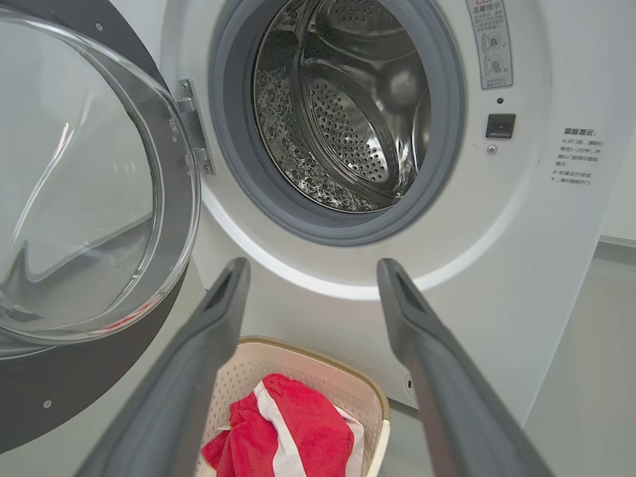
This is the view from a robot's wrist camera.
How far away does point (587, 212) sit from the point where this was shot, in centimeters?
26.1
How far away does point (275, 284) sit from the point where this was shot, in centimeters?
48.8
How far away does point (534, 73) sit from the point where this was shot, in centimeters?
24.2
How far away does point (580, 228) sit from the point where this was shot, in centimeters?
26.9
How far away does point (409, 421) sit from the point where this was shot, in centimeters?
48.9
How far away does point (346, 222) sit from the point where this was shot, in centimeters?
41.0
